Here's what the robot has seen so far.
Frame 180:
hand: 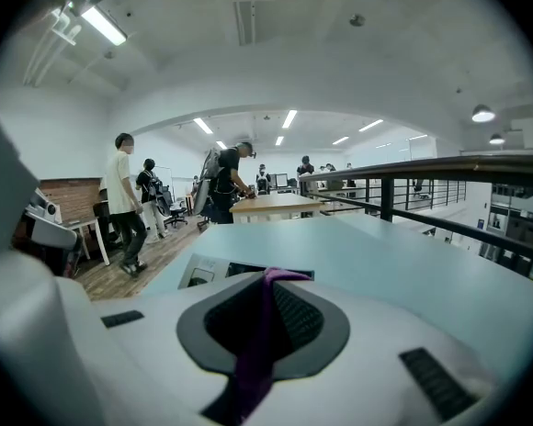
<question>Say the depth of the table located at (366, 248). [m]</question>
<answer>The estimated depth of the table located at (366, 248) from the camera is 0.34 meters.</answer>
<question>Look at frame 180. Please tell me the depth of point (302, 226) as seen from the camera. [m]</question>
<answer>The range from the camera to point (302, 226) is 0.57 meters.</answer>
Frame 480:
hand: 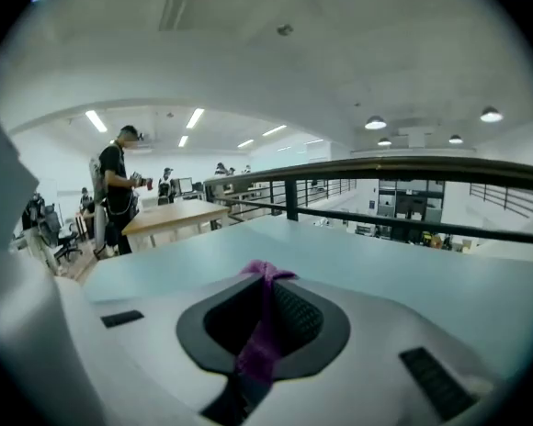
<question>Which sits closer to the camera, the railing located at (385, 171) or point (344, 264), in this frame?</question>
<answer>Out of the railing located at (385, 171) and point (344, 264), closest to the camera is point (344, 264).</answer>
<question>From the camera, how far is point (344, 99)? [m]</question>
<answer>From where the picture was taken, point (344, 99) is about 2.67 meters away.</answer>
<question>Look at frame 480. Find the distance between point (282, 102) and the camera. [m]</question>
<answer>From where the picture was taken, point (282, 102) is about 2.42 meters away.</answer>
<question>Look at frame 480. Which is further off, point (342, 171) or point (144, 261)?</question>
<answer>Between point (144, 261) and point (342, 171), the one that lies farther from the camera is point (342, 171).</answer>
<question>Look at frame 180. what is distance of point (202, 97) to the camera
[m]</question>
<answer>Seen from the camera, point (202, 97) lies at a depth of 1.64 meters.</answer>
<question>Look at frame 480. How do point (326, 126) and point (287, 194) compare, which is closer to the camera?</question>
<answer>From the camera's viewpoint, the closer of point (326, 126) and point (287, 194) is point (287, 194).</answer>
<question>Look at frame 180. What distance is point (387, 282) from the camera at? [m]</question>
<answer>The estimated depth of point (387, 282) from the camera is 0.20 meters.</answer>
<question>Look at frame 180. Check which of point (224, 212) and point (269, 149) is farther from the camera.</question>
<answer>Of point (224, 212) and point (269, 149), the more distant from the viewpoint is point (269, 149).</answer>
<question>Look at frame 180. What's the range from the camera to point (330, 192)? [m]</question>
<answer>The estimated depth of point (330, 192) from the camera is 2.21 meters.</answer>
